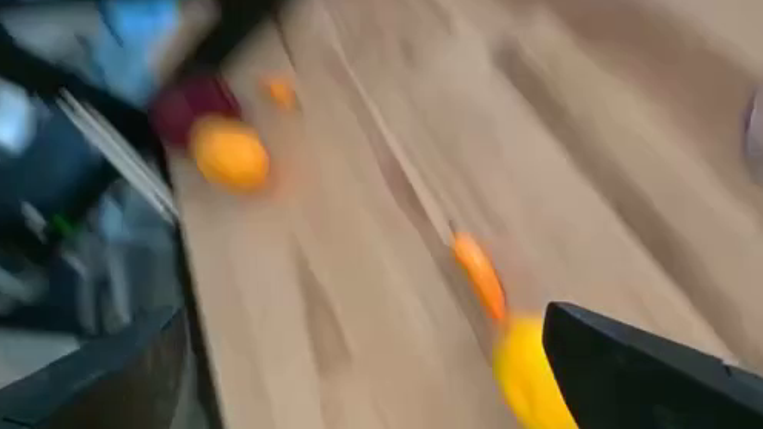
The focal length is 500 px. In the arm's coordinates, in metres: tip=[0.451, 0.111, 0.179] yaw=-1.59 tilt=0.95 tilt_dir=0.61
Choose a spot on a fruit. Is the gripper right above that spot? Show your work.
Fruit: pixel (536, 385)
Spot straight below the gripper: (594, 381)
Offset right in the image ≈ -0.013 m
Offset up in the image ≈ -0.003 m
Image right, in the arm's axes = (cos(yaw), sin(yaw)) = (cos(-1.59), sin(-1.59)) = (-0.019, -1.000)
Image up, in the arm's axes = (-sin(yaw), cos(yaw)) = (1.000, -0.019)
Move = offset right × image right + offset up × image up = -0.013 × (-0.019, -1.000) + (-0.003) × (1.000, -0.019) = (-0.003, 0.013) m
Target = tip + move = (0.451, 0.111) + (-0.003, 0.013) = (0.448, 0.124) m
Length of the move = √((-0.003)² + 0.013²) = 0.013 m
Lined up (within 0.02 m)? 0.013 < 0.02, so yes
